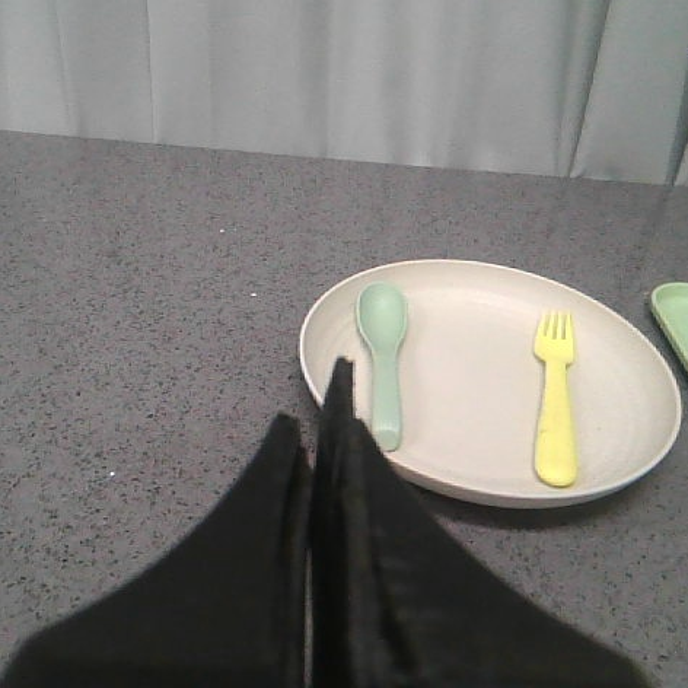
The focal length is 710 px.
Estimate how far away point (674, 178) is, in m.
0.76
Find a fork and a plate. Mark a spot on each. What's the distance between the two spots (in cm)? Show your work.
Fork: pixel (556, 458), depth ≈ 38.9 cm
Plate: pixel (468, 366), depth ≈ 46.8 cm
Gap in the image plane ≈ 5.3 cm
Depth gap = 46.8 − 38.9 = 7.9 cm
Straight-line distance = √(gap in the image plane² + depth gap²) = √(5.3² + 7.9²) = 9.5 cm
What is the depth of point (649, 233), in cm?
65.6
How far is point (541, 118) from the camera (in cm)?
72.7
